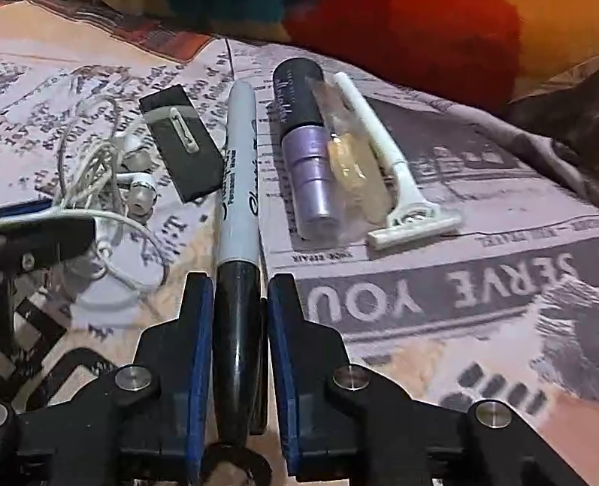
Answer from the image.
(1) Guess how far pixel 29,477 is from the lens.
Solution: 6.1 centimetres
(2) Guess how far pixel 189,423 is from the lens.
Solution: 7.4 centimetres
(3) Guess how far pixel 243,22 is from the lens.
Solution: 33.2 centimetres
(4) Guess how far pixel 245,275 is from the lens.
Solution: 12.0 centimetres
(5) Guess how far pixel 517,365 is from the lens.
Solution: 16.1 centimetres
(6) Guess how far pixel 326,345 is from the lens.
Solution: 9.5 centimetres
